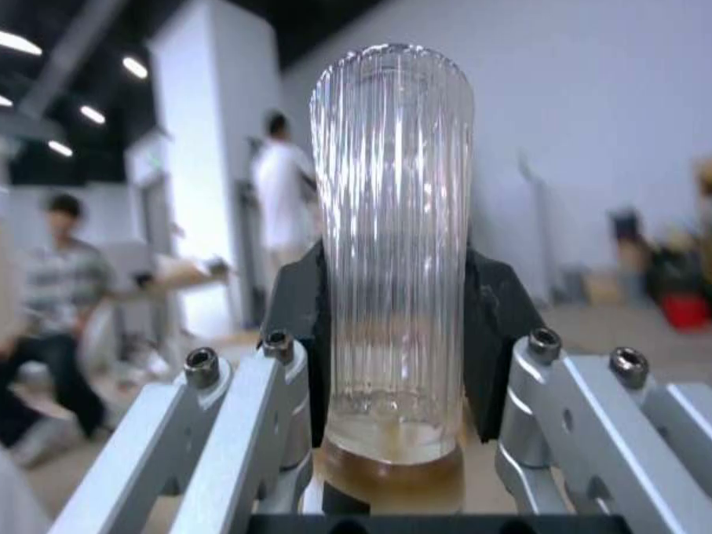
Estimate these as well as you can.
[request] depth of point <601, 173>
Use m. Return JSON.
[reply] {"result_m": 3.783}
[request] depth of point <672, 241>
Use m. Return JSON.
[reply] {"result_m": 3.111}
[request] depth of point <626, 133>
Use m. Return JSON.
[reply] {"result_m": 3.646}
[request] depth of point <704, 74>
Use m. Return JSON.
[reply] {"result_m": 3.318}
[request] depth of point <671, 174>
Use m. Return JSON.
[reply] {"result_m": 3.467}
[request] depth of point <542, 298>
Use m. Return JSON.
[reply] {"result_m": 3.992}
